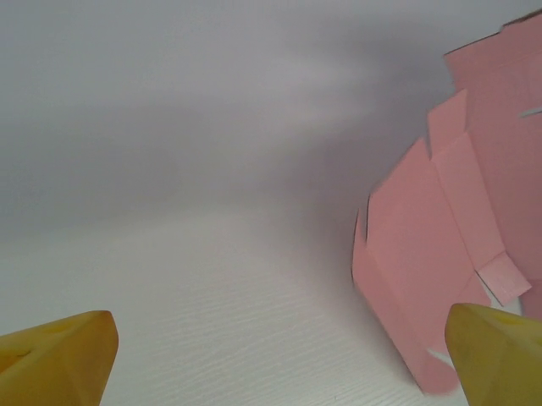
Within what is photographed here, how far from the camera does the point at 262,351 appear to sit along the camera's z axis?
267 millimetres

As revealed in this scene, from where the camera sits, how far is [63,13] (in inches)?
12.03

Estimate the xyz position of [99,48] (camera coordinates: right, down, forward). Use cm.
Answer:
(-15.7, -14.3, 30.5)

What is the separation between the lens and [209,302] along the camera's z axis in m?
0.267

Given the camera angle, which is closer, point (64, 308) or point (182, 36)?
point (64, 308)

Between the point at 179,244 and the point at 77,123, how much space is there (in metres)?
0.136

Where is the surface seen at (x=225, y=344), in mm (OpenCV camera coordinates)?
(-34, 112, 261)

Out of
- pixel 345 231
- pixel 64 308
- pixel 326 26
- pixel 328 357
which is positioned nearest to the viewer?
pixel 64 308

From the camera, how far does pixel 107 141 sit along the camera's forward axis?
283 mm

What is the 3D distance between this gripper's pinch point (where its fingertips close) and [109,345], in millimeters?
47

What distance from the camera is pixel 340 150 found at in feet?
1.121

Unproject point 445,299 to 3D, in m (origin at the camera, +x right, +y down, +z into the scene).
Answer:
(0.163, 0.088, 0.303)

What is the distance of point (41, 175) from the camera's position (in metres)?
0.261

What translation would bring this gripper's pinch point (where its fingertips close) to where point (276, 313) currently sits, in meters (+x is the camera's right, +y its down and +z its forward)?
(0.005, 0.058, 0.185)

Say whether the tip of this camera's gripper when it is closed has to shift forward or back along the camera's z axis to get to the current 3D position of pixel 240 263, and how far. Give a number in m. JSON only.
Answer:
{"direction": "forward", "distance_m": 0.190}

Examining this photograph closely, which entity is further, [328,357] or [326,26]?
[326,26]

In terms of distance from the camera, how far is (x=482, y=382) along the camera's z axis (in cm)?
7.9

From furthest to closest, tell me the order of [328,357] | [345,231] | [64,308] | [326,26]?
1. [326,26]
2. [345,231]
3. [328,357]
4. [64,308]

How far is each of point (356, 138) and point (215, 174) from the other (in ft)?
0.515

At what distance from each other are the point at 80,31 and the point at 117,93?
72mm

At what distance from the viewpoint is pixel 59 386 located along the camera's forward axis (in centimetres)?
7.2

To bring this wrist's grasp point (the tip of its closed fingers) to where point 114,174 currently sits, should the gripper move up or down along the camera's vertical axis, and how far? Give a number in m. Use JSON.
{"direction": "up", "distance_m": 0.058}

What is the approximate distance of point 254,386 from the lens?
0.258m

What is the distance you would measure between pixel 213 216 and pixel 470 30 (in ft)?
1.459

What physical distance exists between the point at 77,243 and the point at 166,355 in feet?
0.360

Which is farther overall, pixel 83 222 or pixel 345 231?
pixel 345 231

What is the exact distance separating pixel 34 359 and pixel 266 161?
263 mm
